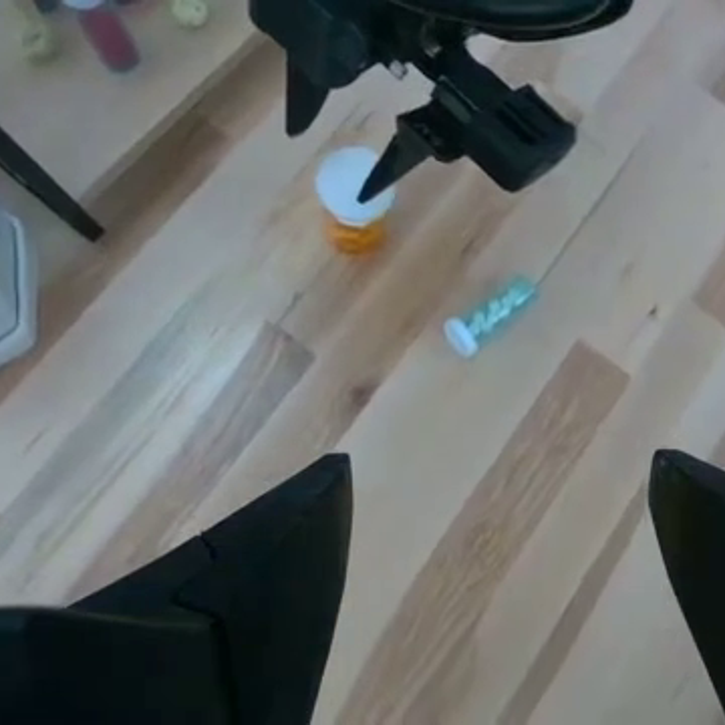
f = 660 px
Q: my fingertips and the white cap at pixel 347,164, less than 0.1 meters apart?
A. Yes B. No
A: B. No
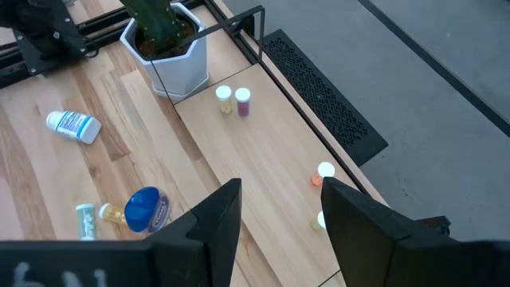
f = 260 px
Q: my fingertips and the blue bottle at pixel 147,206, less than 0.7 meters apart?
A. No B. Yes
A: B. Yes
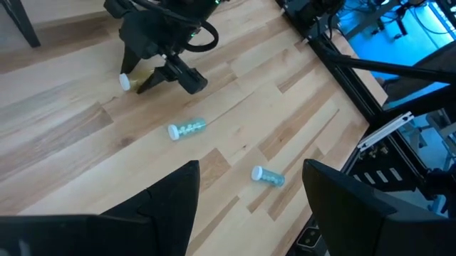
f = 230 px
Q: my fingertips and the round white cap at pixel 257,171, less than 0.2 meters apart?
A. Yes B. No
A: B. No
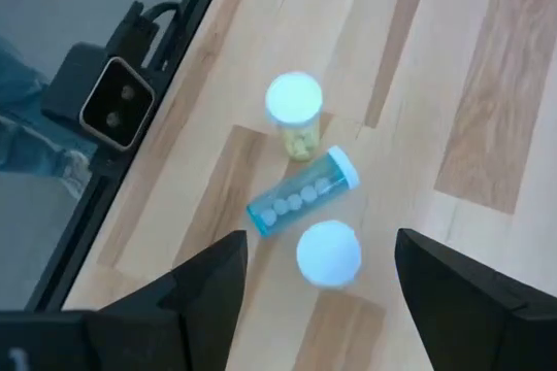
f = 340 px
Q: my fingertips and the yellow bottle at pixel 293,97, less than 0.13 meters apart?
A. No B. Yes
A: B. Yes
